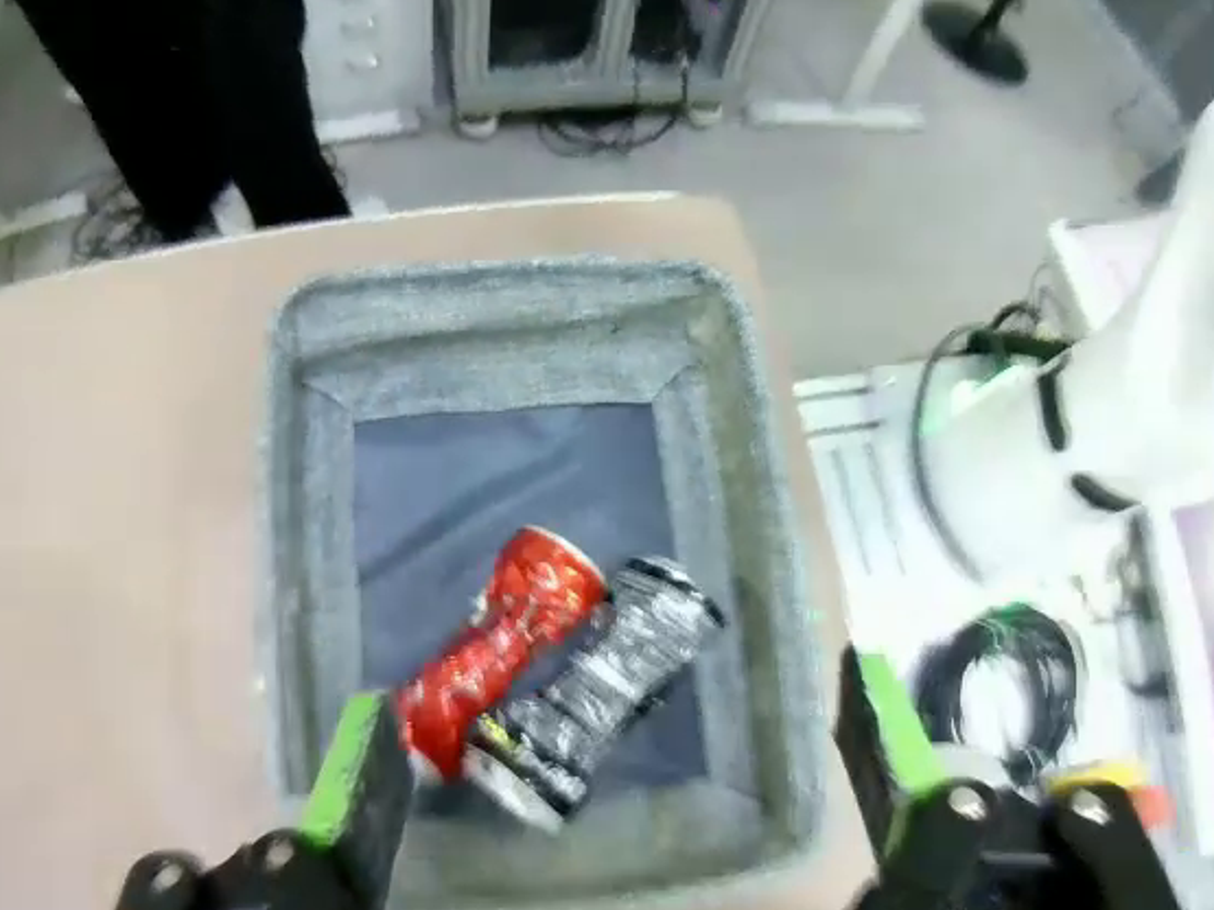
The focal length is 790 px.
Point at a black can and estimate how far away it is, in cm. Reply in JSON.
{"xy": [611, 663], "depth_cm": 33.9}
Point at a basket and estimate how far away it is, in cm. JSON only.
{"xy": [515, 307], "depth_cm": 37.0}
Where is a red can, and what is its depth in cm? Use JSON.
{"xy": [502, 646], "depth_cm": 32.4}
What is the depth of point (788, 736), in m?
0.318
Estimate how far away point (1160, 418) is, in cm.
37.7
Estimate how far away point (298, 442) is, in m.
0.374
